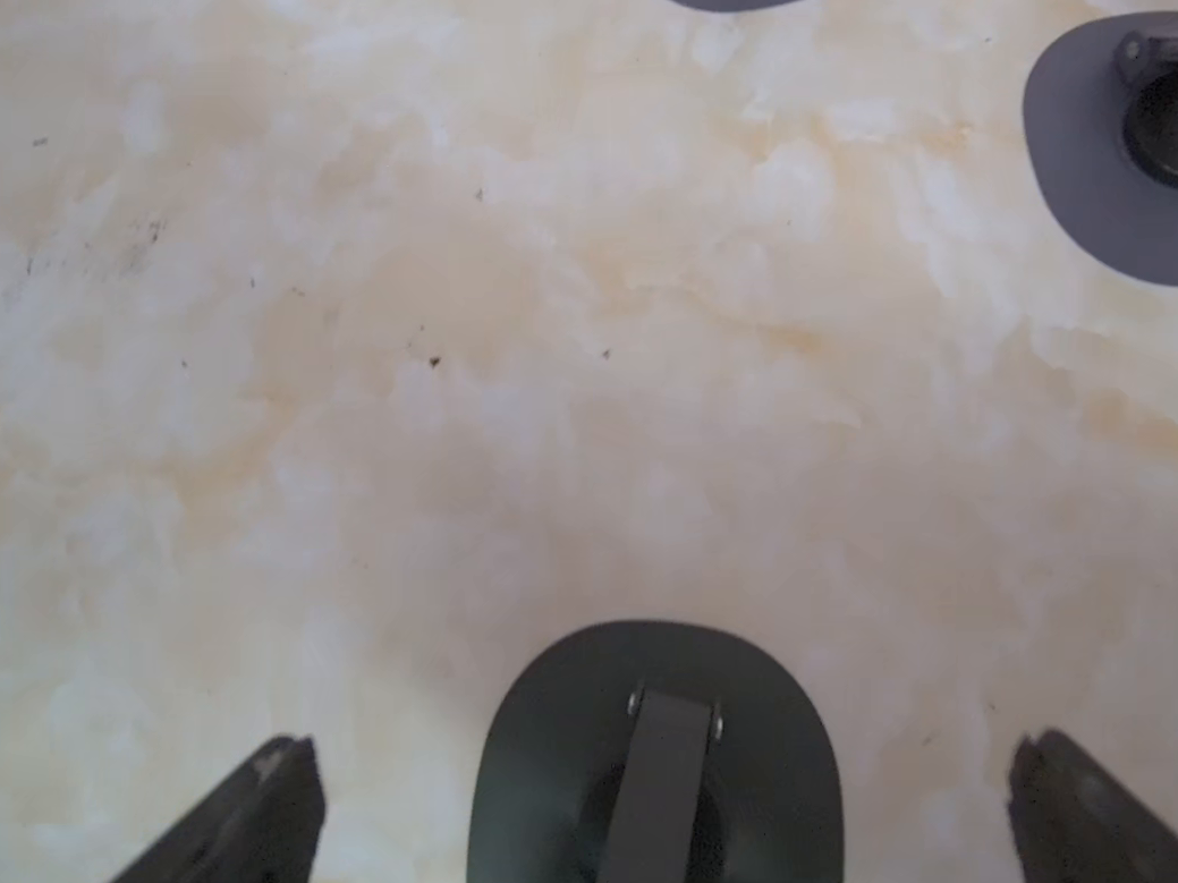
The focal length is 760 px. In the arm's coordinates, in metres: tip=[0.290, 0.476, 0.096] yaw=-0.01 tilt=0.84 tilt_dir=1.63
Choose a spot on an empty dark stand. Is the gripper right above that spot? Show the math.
Empty dark stand: pixel (655, 821)
Where the gripper would land: (685, 734)
Offset right in the picture ~ -0.005 m
Offset up in the picture ~ -0.014 m
Picture right, in the arm's axes = (cos(yaw), sin(yaw)) = (cos(-0.01), sin(-0.01)) = (1.000, -0.010)
Picture up, in the arm's axes = (-sin(yaw), cos(yaw)) = (0.010, 1.000)
Move = offset right * picture right + offset up * picture up = -0.005 * (1.000, -0.010) + (-0.014) * (0.010, 1.000) = (-0.005, -0.014) m
Goal = tip + move = (0.290, 0.476) + (-0.005, -0.014) = (0.285, 0.462) m
Length of the move = sqrt((-0.005)**2 + (-0.014)**2) = 0.015 m
Lined up (within 0.02 m)? 0.015 < 0.02, so yes
